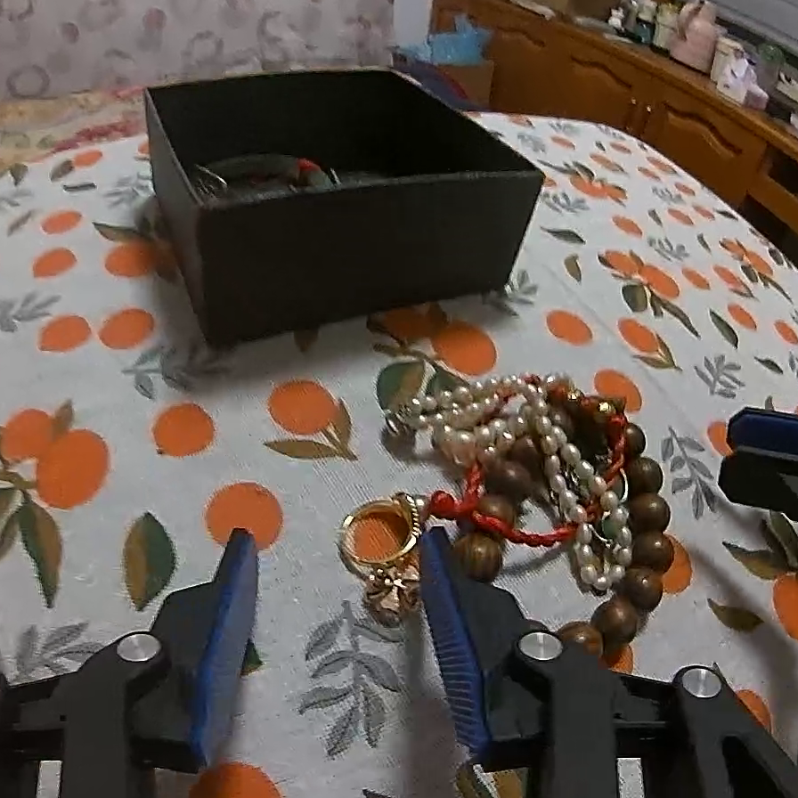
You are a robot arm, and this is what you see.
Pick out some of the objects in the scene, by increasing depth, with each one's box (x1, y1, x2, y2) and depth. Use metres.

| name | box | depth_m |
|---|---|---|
| red braided string bracelet | [427, 375, 627, 548] | 0.140 |
| gold ring | [338, 493, 422, 579] | 0.151 |
| black box | [145, 69, 542, 346] | 0.171 |
| wooden cabinet | [639, 83, 766, 208] | 1.013 |
| pink bottle | [670, 0, 723, 75] | 1.092 |
| blue plastic bag | [428, 14, 493, 65] | 1.589 |

